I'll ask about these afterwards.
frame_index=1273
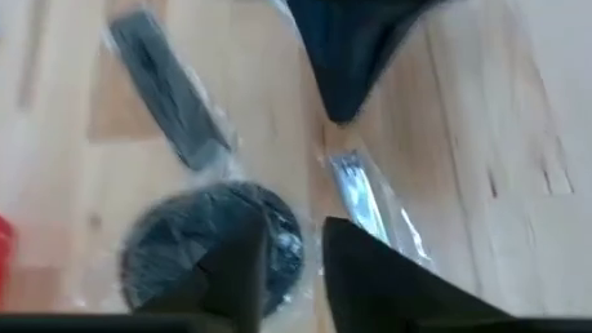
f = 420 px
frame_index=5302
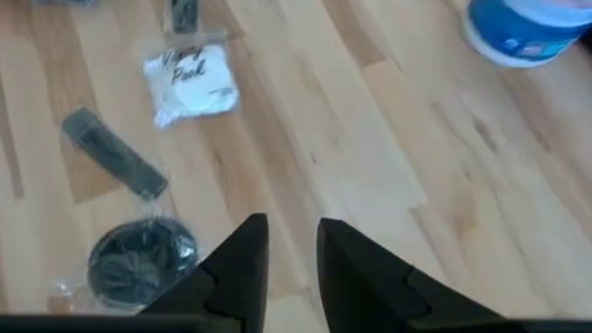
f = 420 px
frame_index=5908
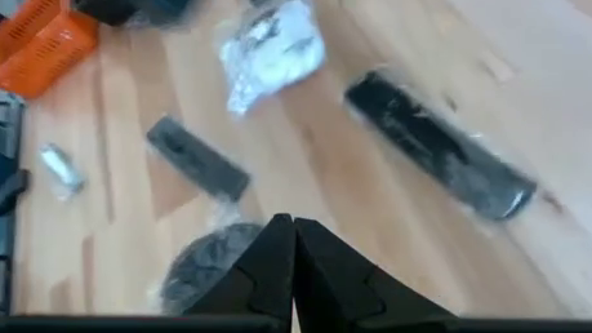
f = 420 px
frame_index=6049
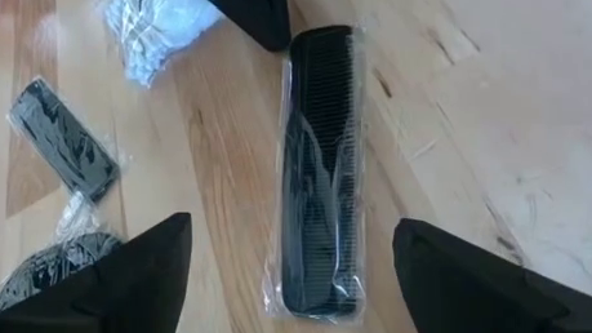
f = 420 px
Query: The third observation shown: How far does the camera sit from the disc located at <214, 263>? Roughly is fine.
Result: About 280 mm.
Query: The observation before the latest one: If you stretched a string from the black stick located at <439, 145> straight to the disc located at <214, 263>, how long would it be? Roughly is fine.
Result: I get 159 mm.
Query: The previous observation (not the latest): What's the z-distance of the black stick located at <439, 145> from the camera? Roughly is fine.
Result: The depth is 241 mm.
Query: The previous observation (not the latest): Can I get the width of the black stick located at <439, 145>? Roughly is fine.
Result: My estimate is 30 mm.
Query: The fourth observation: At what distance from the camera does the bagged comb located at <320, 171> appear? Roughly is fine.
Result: About 171 mm from the camera.
